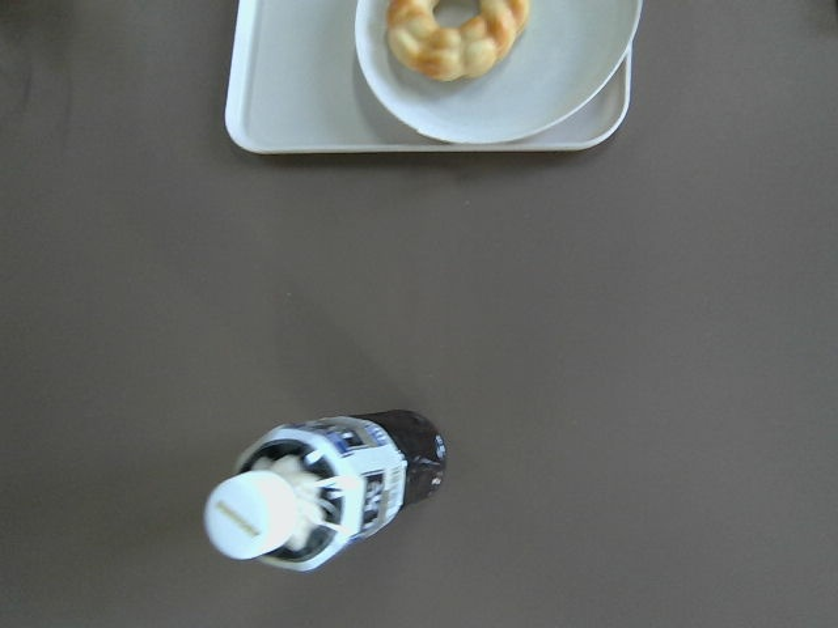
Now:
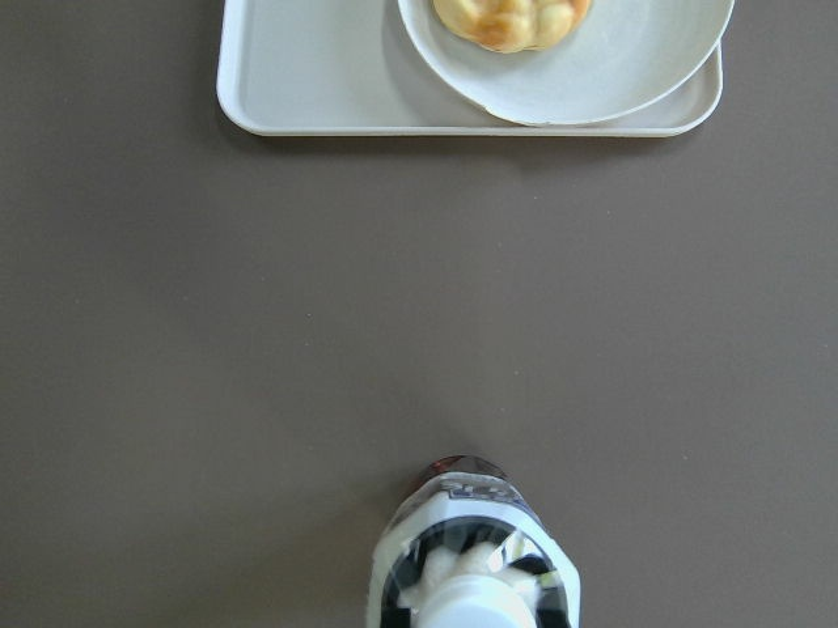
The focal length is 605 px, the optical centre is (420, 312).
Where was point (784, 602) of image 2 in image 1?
[647, 554]
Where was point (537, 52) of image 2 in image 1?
[472, 79]
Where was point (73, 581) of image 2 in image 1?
[118, 487]
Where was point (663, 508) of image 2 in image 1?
[550, 467]
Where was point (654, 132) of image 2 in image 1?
[566, 147]
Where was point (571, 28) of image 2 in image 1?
[497, 58]
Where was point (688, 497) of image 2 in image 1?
[571, 460]
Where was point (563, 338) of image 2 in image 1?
[480, 322]
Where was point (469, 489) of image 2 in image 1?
[305, 427]
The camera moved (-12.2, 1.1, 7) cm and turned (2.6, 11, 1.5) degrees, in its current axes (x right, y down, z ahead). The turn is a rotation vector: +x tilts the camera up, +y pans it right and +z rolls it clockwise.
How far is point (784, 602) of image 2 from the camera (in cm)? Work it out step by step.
Match in image 1: (647, 554)
Lens distortion: small
Without the rotation = (647, 554) rotated by (-2.6, -11, -1.5) degrees = (531, 568)
Parallax in x = 531 − 784 = -253 px
Pixels from centre = 531 − 420 = 111 px
Depth = (focal length × move right − pixels from centre × move ahead) / parallax = (605 × (-12.2) − 111 × 7) / (-253) = (-7381 − 777) / (-253) = -8158 / (-253) = 32.2 cm
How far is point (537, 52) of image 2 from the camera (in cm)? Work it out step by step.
Match in image 1: (472, 79)
Lens distortion: small
Without the rotation = (472, 79) rotated by (-2.6, -11, -1.5) degrees = (350, 110)
Parallax in x = 350 − 537 = -187 px
Pixels from centre = 350 − 420 = -70 px
Depth = (focal length × move right − pixels from centre × move ahead) / parallax = (605 × (-12.2) − (-70) × 7) / (-187) = (-7381 − (-490)) / (-187) = -6891 / (-187) = 36.9 cm
